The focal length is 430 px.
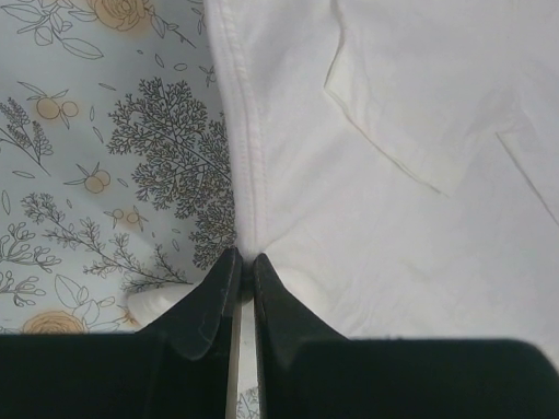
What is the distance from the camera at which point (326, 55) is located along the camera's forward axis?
0.848ft

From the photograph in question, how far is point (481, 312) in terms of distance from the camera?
0.406 meters

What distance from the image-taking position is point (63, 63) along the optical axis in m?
0.215

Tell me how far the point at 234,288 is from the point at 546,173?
0.356 metres

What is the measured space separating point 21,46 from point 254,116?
12.3cm

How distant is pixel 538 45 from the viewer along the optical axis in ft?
1.062

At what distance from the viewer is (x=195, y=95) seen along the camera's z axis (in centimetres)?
24.6

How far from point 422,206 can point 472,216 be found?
5.5cm

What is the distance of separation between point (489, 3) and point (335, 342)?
0.331 m

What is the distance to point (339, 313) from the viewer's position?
0.329 m

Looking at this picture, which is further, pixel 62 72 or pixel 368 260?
pixel 368 260

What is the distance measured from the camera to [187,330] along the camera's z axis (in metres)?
0.078

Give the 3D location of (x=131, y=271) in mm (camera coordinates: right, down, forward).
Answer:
(-93, 39, 265)

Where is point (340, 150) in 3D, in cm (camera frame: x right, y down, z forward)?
(4.0, -3.9, 28.4)

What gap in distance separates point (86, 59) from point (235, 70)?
7.9 centimetres

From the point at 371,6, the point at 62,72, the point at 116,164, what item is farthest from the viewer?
the point at 371,6

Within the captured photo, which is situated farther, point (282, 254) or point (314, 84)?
point (282, 254)

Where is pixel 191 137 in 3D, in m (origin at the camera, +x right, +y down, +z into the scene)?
(-0.052, -0.043, 0.254)

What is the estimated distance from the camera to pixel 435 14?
0.927 ft

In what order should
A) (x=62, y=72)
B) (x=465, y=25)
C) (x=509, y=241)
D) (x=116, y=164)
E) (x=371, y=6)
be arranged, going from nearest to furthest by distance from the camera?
(x=62, y=72) < (x=116, y=164) < (x=371, y=6) < (x=465, y=25) < (x=509, y=241)

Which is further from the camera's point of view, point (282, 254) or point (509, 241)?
point (509, 241)

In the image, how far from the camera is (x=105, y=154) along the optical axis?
237 millimetres

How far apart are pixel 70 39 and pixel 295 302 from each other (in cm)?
19.4
